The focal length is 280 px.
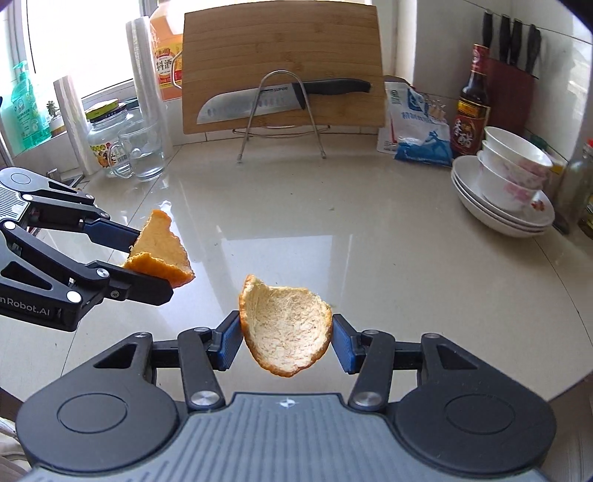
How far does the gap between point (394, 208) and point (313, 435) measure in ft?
1.120

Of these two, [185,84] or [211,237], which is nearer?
[211,237]

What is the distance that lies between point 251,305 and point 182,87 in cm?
44.9

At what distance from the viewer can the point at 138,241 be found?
0.152 meters

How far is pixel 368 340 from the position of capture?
0.319ft

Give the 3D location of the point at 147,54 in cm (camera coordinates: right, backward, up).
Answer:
(-25.2, -34.9, 35.8)

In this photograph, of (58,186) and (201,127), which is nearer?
(58,186)

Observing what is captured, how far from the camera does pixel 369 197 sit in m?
0.363

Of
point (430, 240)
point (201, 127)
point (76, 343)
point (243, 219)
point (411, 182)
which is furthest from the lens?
point (201, 127)

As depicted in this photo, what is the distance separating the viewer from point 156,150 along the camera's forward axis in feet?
1.357

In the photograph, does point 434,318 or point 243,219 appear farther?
point 243,219

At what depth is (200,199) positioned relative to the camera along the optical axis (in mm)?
379

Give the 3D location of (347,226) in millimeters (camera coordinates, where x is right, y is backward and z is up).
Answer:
(70, -320, 33)

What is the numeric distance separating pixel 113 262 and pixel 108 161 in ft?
0.913

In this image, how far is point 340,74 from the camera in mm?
393

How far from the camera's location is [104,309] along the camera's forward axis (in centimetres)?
24.8

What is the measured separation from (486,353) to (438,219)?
193mm

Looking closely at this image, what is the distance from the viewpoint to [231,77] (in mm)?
394

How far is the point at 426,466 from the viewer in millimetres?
33

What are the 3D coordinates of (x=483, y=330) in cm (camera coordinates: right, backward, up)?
(18.8, -20.9, -7.2)

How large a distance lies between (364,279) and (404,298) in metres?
0.043

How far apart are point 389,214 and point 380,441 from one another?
32.6cm

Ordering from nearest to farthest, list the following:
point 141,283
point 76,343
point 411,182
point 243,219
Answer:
1. point 141,283
2. point 76,343
3. point 243,219
4. point 411,182
